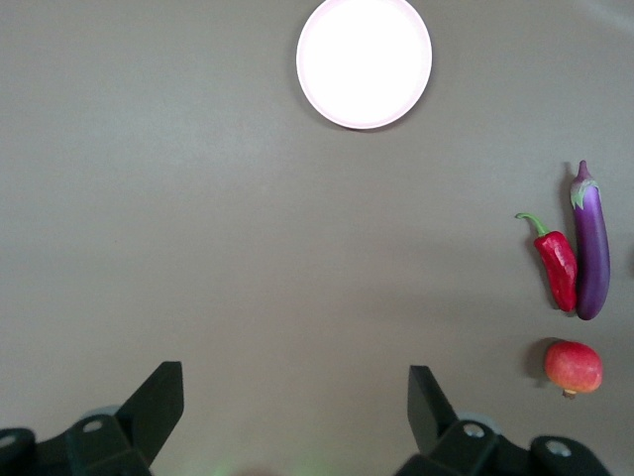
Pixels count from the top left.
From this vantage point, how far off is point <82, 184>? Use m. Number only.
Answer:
0.625
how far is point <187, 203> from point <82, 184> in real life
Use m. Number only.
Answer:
0.177
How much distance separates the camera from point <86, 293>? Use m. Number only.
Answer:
0.650
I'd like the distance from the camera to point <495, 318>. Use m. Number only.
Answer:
0.638
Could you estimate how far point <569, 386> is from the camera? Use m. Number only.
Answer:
0.608
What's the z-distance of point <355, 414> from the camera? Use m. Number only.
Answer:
0.667
